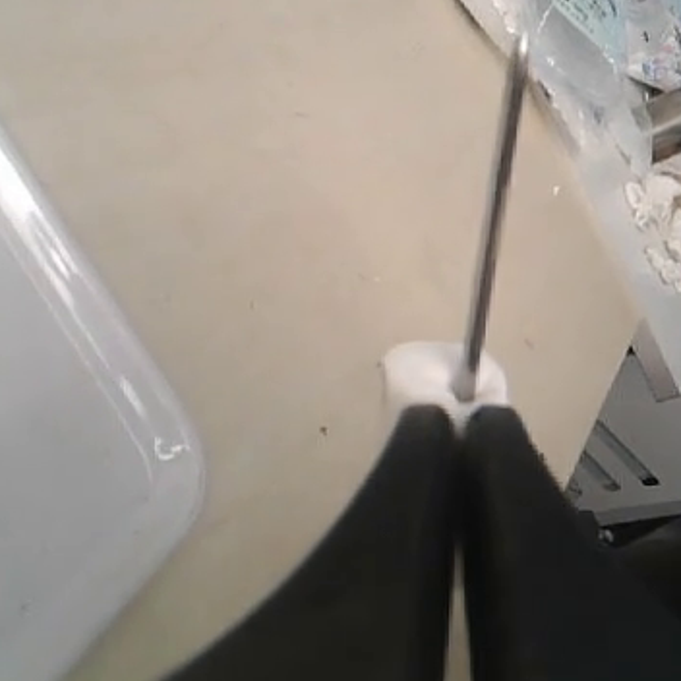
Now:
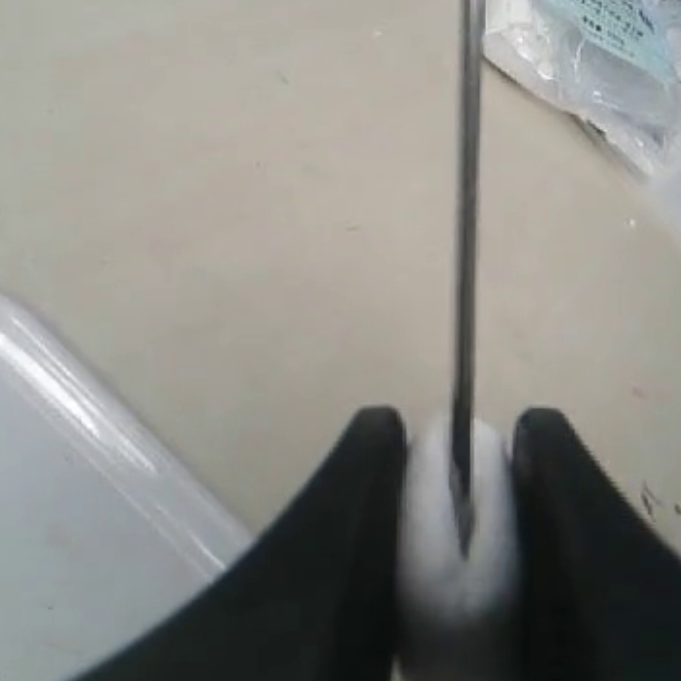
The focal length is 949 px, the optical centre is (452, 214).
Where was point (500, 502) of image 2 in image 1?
moved
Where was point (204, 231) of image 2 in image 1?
[161, 75]
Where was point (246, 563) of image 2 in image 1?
on the gripper
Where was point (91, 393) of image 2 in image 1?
[29, 192]
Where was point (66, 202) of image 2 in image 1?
[34, 6]
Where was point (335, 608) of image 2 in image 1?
on the gripper
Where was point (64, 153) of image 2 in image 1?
out of view
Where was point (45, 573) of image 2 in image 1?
out of view
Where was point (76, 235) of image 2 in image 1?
[38, 40]
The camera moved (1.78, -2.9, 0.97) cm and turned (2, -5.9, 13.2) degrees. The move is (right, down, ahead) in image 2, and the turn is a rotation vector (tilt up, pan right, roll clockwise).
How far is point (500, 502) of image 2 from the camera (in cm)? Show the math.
Same point in image 1: it moved, so can't triangulate
Depth by eye ≈ 10.6 cm
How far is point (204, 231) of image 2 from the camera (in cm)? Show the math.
Same point in image 1: (161, 75)
Lens distortion: small
With the camera's turn undone = (161, 75) rotated by (-2, 5.9, -13.2) degrees = (246, 169)
Shift in y = 169 - 231 = -62 px
Pixels from centre = 169 - 214 = -45 px
Depth = (focal length × move down - pixels from centre × move ahead) / shift = (949 × (-2.9) - (-45) × 0.97) / (-62) = (-2752.1 - (-43.65)) / (-62) = -2708.45 / (-62) = 43.7 cm
